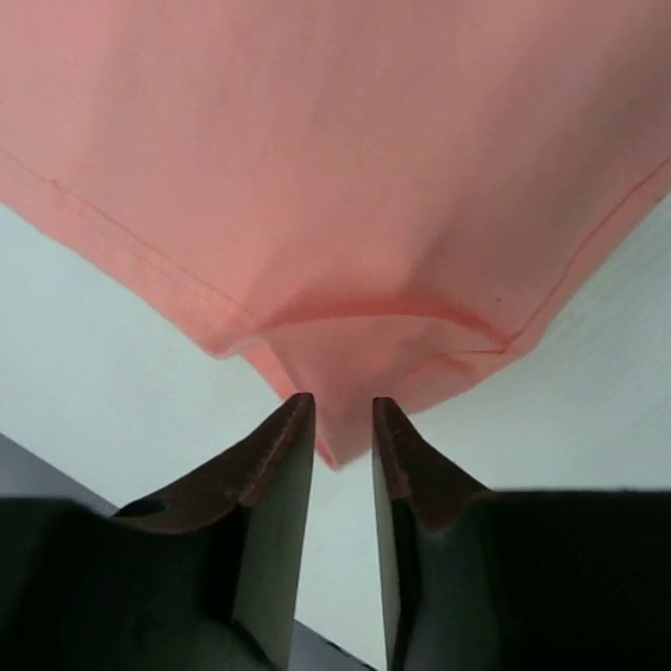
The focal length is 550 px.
Question: Give the along-axis distance from the fingertip plane to the pink cloth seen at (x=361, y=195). I need it in cm. Roughly is fine. Reply in plain English.
Answer: That'd be 7 centimetres.

